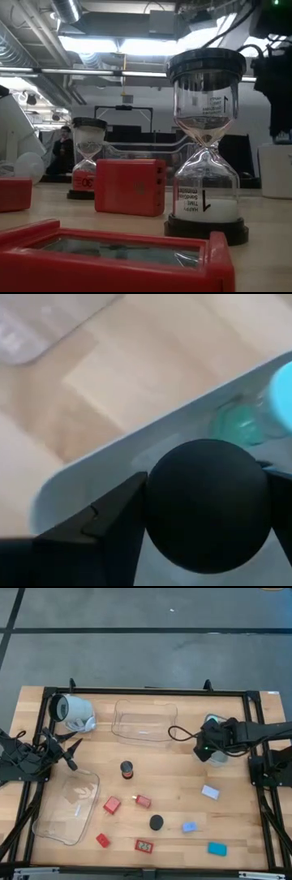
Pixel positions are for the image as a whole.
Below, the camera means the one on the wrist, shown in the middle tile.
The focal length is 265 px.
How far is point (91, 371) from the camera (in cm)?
21.8
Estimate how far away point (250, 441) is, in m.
0.19
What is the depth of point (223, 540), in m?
0.09
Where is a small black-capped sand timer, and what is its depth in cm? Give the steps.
Location: (207, 502)
Edge pixels: (145, 506), (270, 506)
Size in pixels = 270 − 145 = 125 px
Actual size ≈ 4.4 cm
Depth = focal length × actual size ÷ size in pixels = 265 × 4.4 ÷ 125 = 9.3 cm
